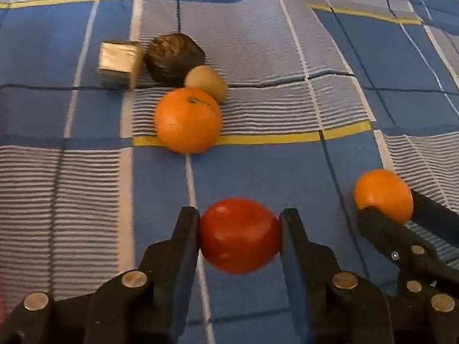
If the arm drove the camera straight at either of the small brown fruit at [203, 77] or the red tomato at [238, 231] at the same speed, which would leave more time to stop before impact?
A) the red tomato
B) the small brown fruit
B)
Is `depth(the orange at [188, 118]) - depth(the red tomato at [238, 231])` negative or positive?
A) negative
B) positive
B)
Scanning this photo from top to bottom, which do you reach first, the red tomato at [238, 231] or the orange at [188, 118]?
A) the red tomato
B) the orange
B)
